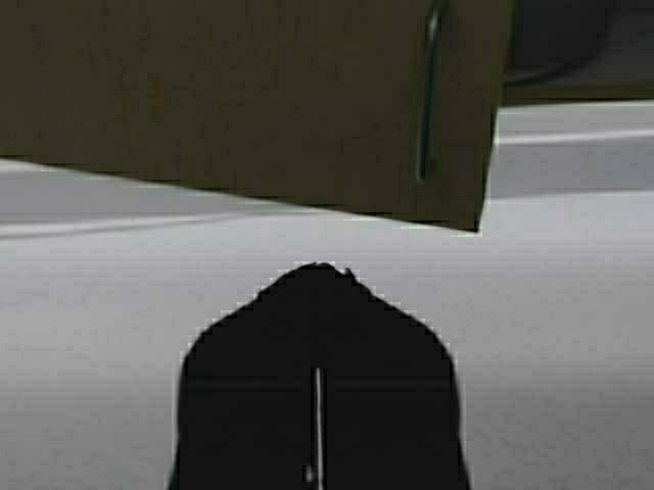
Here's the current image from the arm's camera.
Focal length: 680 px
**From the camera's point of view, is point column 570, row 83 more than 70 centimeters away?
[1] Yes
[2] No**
[2] No

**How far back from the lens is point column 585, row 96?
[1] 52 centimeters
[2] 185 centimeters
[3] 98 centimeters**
[1] 52 centimeters

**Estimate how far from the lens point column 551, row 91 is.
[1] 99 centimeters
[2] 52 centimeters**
[2] 52 centimeters

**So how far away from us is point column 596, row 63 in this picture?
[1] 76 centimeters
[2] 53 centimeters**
[2] 53 centimeters

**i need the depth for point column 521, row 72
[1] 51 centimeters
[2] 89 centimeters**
[1] 51 centimeters

